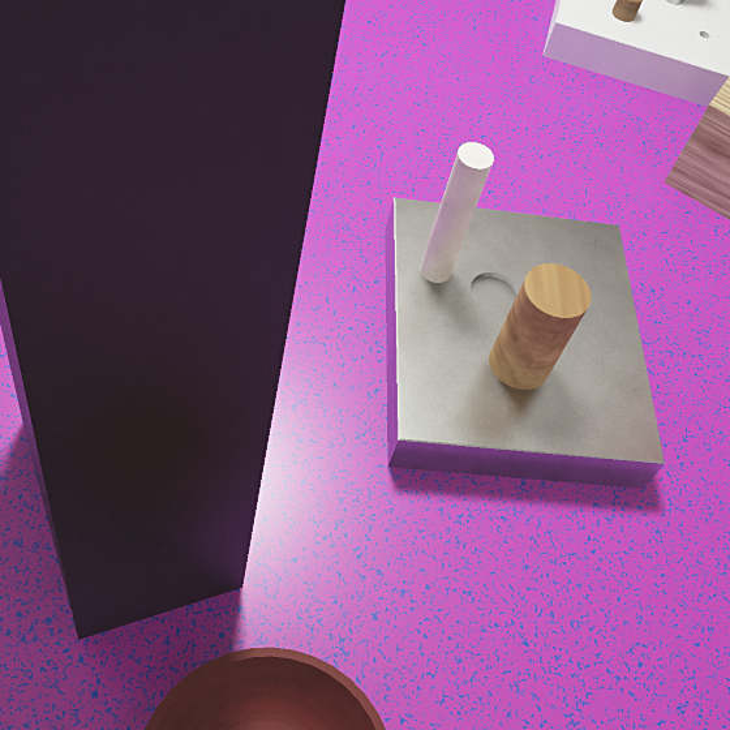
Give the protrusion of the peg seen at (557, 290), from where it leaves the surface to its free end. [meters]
0.048
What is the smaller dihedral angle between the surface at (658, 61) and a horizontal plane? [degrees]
89
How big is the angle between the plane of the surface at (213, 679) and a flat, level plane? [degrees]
59
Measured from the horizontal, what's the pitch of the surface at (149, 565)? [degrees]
90
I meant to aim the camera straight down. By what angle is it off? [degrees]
36
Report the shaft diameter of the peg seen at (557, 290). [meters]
0.025
